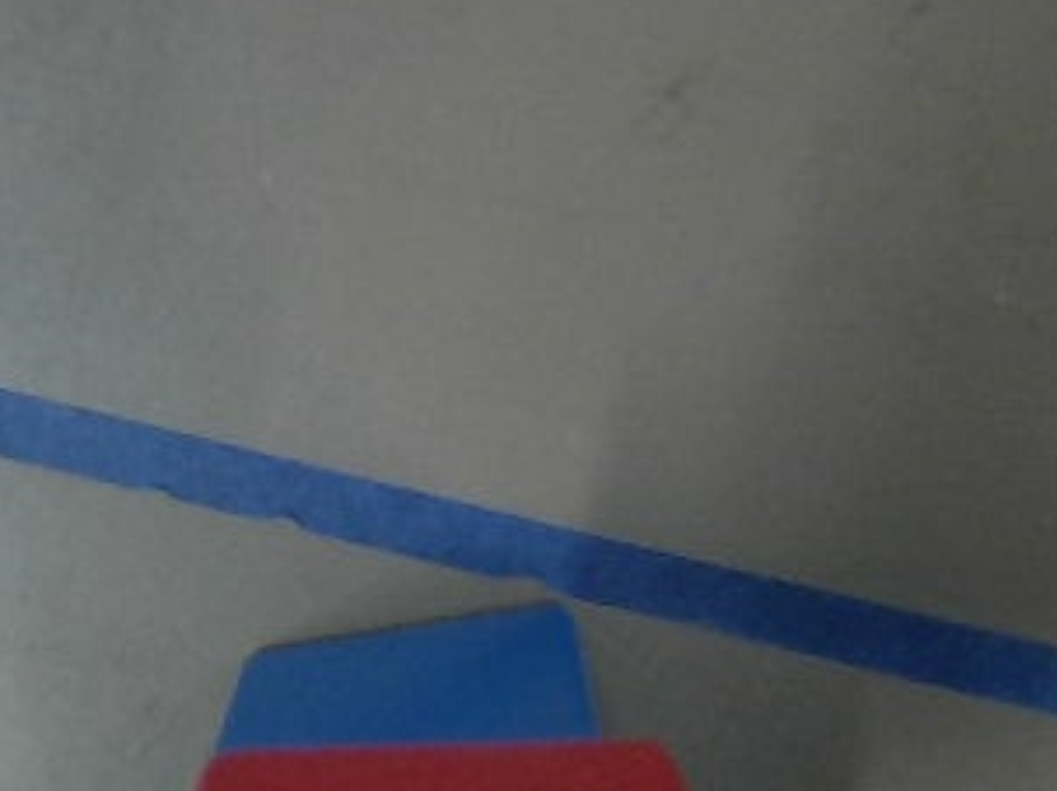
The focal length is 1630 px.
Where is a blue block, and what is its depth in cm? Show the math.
Location: (498, 673)
Endpoints: (240, 684), (583, 671)
Size in pixels = √((583 - 240)² + (684 - 671)²) = 343 px
Physical size ≈ 4.8 cm
Depth = focal length × physical size / size in pixels = 1630 × 4.8 / 343 = 22.8 cm
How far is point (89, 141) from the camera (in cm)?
22.0
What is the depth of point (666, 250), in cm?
21.7
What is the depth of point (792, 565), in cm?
22.8
